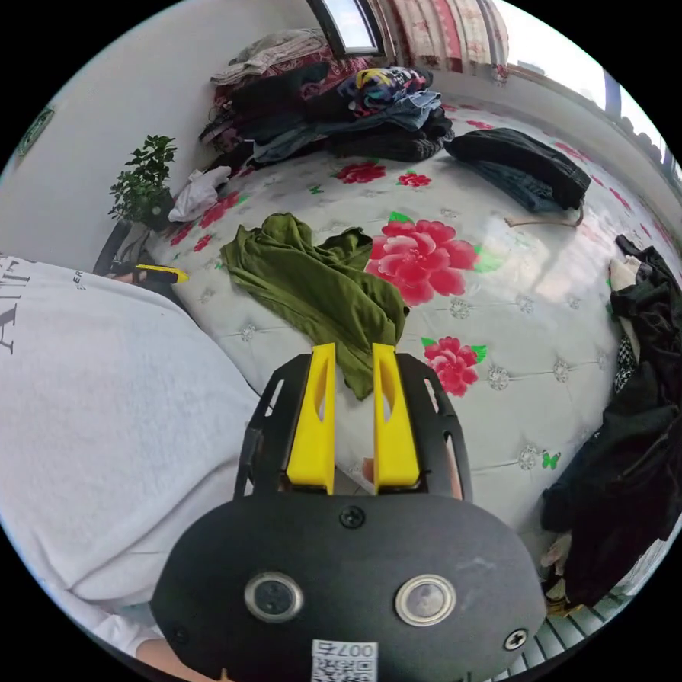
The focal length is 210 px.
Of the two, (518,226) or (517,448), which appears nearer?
(517,448)

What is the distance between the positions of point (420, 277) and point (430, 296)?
1.83 inches

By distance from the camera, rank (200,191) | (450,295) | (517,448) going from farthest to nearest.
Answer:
(200,191) → (450,295) → (517,448)

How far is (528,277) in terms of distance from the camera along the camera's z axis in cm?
33.4

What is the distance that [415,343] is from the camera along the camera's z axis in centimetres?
35.0

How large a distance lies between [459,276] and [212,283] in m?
0.646

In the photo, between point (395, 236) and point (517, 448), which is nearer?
point (517, 448)

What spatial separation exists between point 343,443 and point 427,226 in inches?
19.52

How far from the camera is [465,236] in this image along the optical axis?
0.407 m

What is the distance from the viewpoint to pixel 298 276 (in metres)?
0.446

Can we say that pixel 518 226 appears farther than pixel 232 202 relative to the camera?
No

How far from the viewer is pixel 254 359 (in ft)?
1.372

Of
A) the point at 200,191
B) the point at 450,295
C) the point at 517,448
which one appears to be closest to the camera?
the point at 517,448

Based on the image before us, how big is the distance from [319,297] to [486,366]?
33.1 centimetres

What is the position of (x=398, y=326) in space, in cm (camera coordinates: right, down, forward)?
(9.8, -2.5, 36.0)

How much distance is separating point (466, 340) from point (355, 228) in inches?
13.19

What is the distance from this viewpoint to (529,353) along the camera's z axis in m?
0.288

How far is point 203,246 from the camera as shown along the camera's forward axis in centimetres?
68.7

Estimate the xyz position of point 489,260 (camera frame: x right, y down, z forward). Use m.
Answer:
(0.311, -0.172, 0.370)

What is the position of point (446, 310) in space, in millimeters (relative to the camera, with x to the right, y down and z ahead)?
(189, -56, 356)

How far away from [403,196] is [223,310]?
571mm

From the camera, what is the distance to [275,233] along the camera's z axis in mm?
504

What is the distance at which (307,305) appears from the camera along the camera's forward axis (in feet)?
1.430
